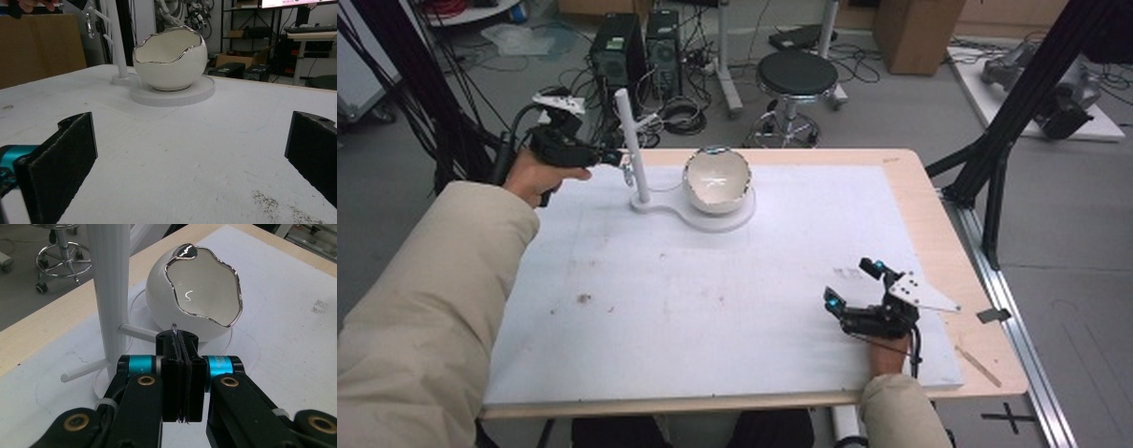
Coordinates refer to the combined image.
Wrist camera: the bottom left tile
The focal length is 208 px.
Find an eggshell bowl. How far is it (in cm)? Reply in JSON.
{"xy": [201, 296], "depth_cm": 32.1}
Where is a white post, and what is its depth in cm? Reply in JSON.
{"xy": [108, 296], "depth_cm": 12.3}
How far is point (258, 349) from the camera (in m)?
0.334
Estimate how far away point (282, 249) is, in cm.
56.2
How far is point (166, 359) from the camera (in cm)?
8.4
